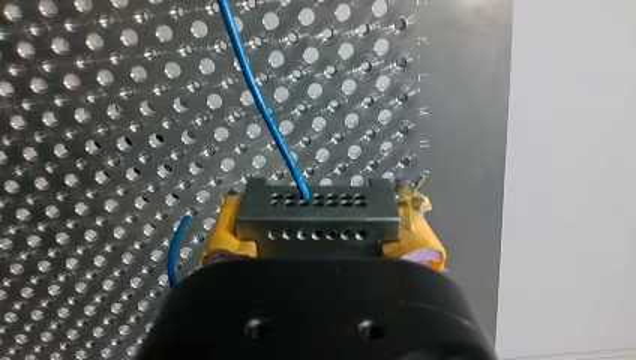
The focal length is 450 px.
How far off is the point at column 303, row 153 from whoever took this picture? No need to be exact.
Roughly 28 cm.

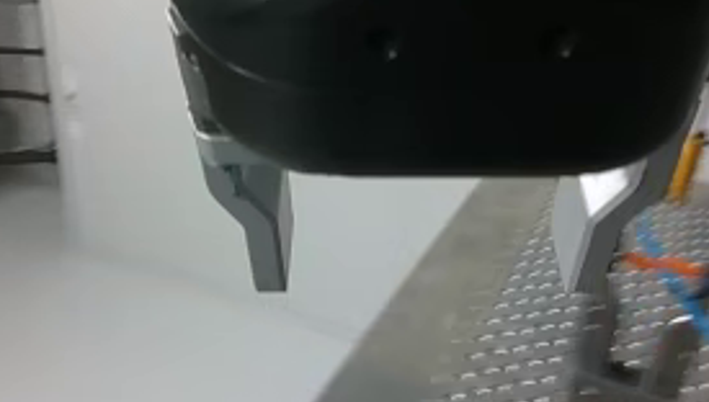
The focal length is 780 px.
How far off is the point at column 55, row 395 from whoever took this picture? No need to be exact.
Roughly 136 cm.

